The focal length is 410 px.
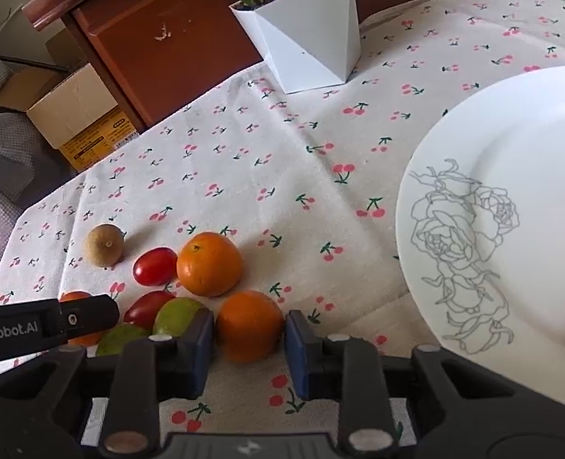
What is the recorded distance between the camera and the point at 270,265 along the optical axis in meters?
0.204

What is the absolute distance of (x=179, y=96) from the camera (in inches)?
14.89

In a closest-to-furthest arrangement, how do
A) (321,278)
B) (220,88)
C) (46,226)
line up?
(321,278) → (46,226) → (220,88)

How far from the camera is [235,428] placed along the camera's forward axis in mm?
149

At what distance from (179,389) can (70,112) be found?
0.484 m

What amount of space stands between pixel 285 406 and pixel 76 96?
46.6 cm

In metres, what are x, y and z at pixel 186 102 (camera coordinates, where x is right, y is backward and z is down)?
(-0.092, -0.384, -0.123)

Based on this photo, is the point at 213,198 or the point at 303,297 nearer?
the point at 303,297

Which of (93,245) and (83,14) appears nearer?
(93,245)

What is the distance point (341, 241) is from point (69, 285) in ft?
0.607

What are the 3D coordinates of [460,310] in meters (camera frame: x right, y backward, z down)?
(0.063, -0.136, 0.029)

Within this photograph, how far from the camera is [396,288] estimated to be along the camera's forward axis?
0.166m

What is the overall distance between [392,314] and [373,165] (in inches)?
3.84

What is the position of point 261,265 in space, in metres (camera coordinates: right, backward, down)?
(-0.010, -0.207, 0.018)

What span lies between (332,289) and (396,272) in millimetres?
29

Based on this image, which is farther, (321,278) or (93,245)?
(93,245)

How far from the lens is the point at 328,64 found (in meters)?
0.299

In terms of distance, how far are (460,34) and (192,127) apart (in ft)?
0.818

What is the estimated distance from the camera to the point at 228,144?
311 millimetres

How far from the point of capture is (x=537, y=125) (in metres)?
0.185

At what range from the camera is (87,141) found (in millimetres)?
512

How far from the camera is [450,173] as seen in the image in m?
0.183

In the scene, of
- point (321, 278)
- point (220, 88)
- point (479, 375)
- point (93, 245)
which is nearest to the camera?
point (479, 375)
